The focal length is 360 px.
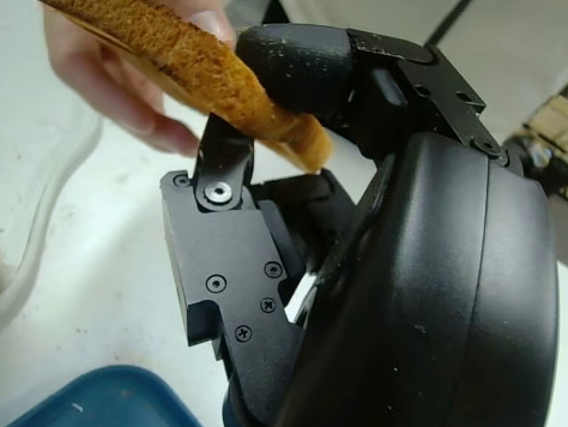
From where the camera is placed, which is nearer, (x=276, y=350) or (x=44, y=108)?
(x=276, y=350)

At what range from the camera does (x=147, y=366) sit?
0.221 m

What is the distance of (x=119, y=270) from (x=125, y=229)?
35mm

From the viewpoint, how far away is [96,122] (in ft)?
1.071

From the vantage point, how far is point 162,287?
25.7cm

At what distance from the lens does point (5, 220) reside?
243 mm

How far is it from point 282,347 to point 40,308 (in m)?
0.209

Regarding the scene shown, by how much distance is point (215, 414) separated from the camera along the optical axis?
0.718 ft

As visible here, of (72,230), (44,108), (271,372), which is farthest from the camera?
(44,108)

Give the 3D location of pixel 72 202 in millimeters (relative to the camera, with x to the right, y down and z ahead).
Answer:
(-153, -8, 270)

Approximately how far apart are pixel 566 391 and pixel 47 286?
49.8 cm

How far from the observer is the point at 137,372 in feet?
0.676

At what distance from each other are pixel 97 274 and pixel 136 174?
97mm

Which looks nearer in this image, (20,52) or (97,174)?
(97,174)

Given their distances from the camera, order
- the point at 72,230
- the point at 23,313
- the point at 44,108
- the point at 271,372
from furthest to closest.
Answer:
the point at 44,108 > the point at 72,230 > the point at 23,313 > the point at 271,372

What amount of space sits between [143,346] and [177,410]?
0.047 meters

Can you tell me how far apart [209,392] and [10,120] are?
0.853 feet

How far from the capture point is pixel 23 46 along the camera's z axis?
1.161ft

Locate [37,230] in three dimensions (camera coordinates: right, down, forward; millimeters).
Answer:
(-162, 12, 246)

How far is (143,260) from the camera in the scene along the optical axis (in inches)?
10.37

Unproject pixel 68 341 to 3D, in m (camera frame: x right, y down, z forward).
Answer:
(-0.124, 0.074, 0.213)

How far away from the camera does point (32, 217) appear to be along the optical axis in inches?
9.89

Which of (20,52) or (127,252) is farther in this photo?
(20,52)
